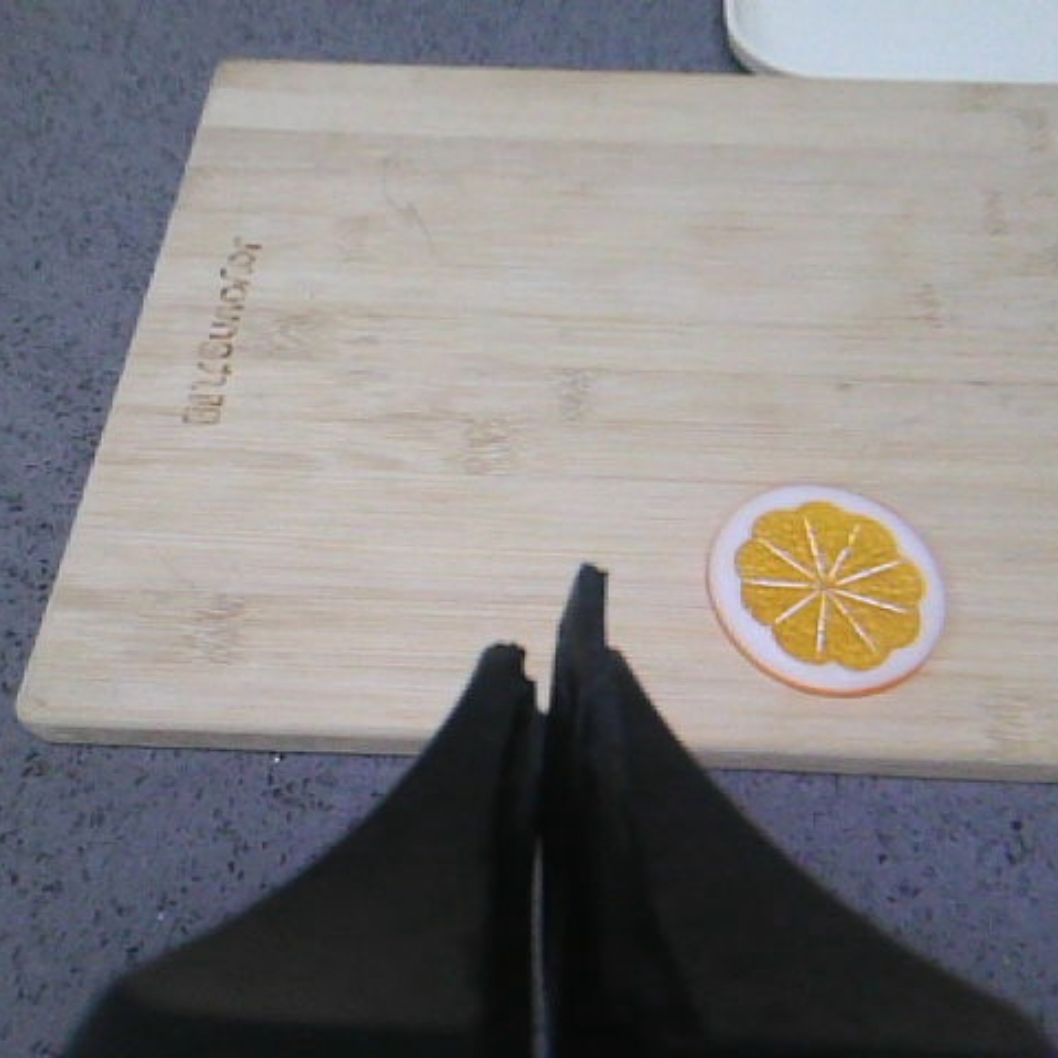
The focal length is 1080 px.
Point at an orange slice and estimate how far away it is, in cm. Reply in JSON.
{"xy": [823, 585], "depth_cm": 26.8}
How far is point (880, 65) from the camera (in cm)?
40.2
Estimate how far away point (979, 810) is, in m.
0.259
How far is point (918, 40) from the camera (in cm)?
41.0
